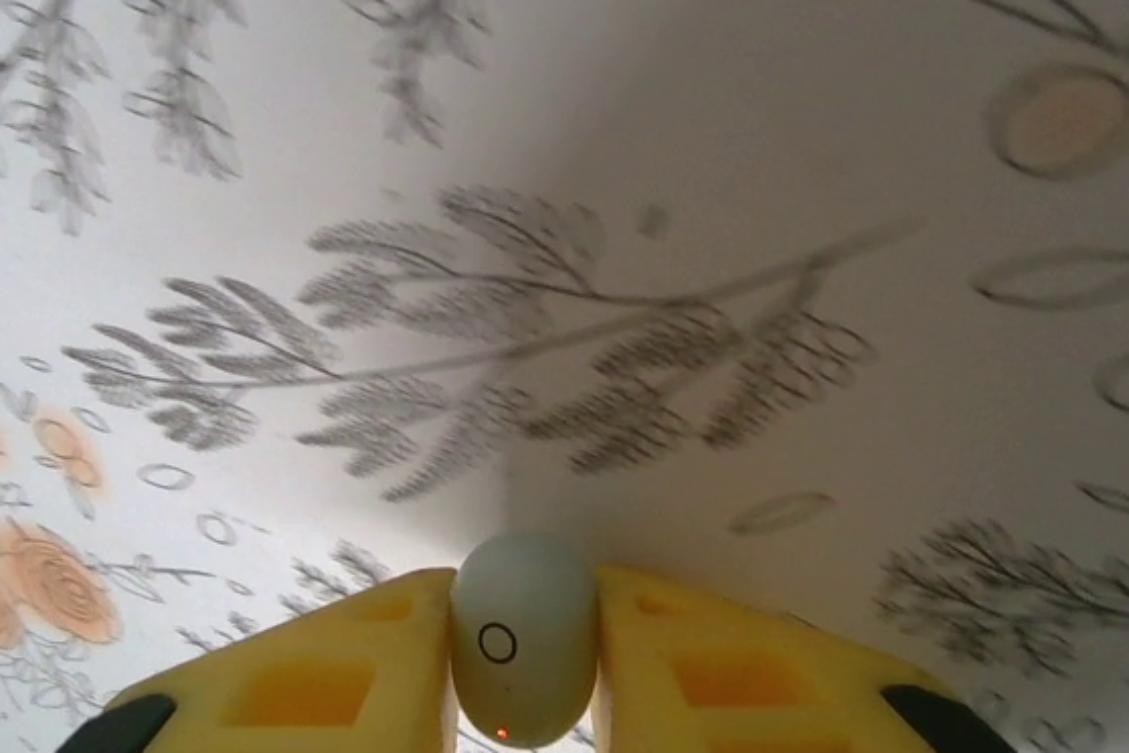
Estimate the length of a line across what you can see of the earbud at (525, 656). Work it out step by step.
Actual size: about 2.2 cm
Endpoints: (525, 535), (525, 745)
Apparent size = 745 - 535 = 210 px
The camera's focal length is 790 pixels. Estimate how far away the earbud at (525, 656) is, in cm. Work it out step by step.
Distance = focal length * actual size / apparent size = 790 * 2.2 / 210 = 8.3 cm
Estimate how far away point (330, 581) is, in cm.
11.6
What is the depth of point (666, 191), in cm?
7.0
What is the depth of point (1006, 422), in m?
0.067
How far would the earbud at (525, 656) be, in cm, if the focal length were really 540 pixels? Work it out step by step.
Distance = focal length * actual size / apparent size = 540 * 2.2 / 210 = 5.7 cm
